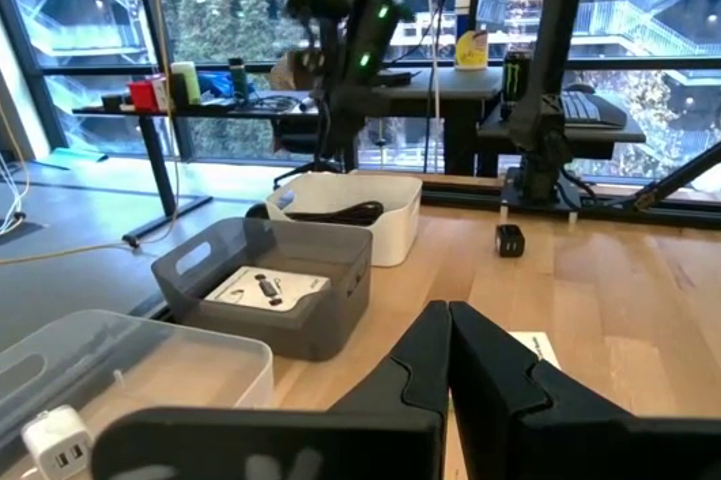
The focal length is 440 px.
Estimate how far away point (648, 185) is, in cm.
68.0
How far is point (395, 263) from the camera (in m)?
0.577
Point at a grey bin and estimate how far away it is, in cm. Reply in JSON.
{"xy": [306, 248], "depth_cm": 53.8}
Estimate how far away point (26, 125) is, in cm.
419.4
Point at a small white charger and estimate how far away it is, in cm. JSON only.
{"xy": [56, 437], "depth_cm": 29.9}
